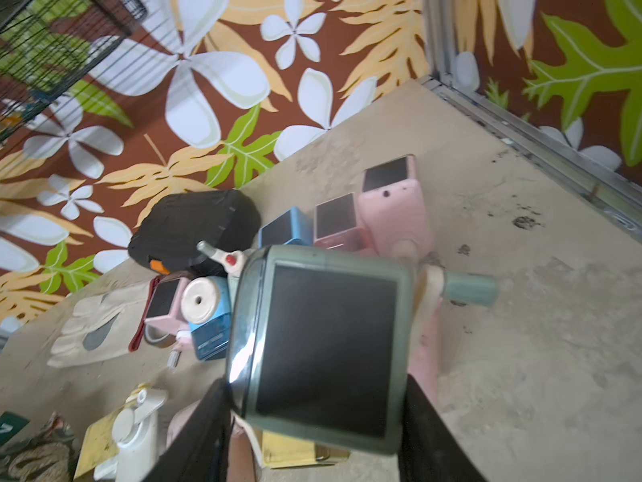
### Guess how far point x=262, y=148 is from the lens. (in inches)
20.7in

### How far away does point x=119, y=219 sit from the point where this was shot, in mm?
546mm

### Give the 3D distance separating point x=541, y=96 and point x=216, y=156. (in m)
0.503m

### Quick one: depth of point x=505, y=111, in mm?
420mm

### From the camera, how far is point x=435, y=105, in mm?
421mm

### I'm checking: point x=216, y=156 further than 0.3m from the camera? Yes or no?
yes

